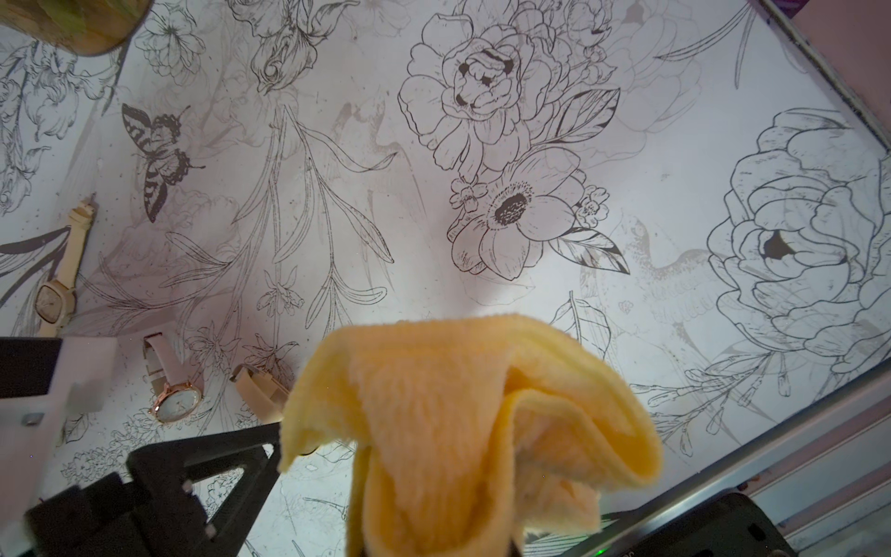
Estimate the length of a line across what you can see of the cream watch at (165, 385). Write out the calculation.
Physical size ≈ 6.0 cm
Edge pixels: (143, 353), (186, 416)
Apparent size = √((186 − 143)² + (416 − 353)²) = 76 px
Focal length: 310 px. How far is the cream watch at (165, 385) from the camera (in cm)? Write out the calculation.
Depth = focal length × physical size / apparent size = 310 × 6.0 / 76 = 24.5 cm
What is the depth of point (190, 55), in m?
0.243
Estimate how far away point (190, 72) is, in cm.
24.4
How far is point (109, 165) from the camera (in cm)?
26.2
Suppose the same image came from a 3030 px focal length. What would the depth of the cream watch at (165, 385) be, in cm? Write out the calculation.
Depth = focal length × physical size / apparent size = 3030 × 6.0 / 76 = 239.2 cm
